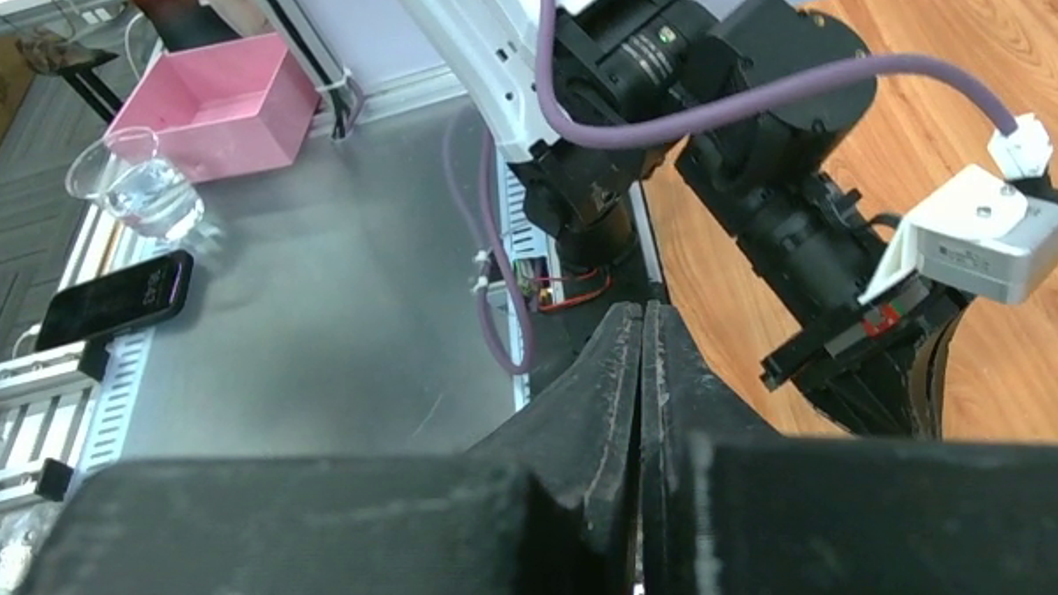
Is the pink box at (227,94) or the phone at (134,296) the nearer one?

phone

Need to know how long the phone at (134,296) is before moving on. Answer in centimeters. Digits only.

14.8

